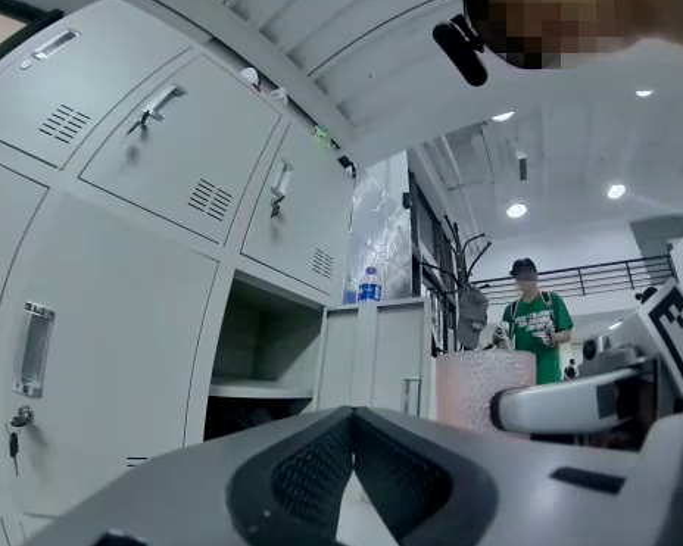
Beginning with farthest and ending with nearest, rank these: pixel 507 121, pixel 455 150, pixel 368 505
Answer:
pixel 455 150 > pixel 507 121 > pixel 368 505

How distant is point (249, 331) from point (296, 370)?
273mm

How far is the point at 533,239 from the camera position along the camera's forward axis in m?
4.86

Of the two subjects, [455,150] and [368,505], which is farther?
[455,150]

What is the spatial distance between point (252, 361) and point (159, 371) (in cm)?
53.3

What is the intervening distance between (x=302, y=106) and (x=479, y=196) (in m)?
4.90

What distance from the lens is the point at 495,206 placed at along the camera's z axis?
15.637ft

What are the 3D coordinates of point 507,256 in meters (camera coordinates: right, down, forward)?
(4.402, -0.534, 5.164)

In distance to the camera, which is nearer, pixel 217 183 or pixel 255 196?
pixel 217 183

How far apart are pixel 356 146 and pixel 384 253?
1082 mm

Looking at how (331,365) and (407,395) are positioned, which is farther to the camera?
(331,365)

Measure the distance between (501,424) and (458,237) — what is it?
1.21 m

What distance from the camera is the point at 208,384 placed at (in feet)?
0.94

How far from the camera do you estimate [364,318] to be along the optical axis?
46.1 centimetres

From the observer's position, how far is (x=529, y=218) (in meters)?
4.63

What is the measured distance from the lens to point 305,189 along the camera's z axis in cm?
55.3

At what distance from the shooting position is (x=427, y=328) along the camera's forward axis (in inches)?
14.96

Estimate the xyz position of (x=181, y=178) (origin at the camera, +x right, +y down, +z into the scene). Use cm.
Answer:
(-26.5, -16.4, 31.9)

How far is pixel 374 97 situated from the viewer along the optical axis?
4.453 feet

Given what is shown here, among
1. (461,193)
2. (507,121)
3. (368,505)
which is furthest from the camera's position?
(461,193)

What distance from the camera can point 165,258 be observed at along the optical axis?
0.28 meters

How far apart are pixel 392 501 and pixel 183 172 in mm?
471

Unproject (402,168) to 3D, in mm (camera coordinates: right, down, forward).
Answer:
(767, -1345, 2697)
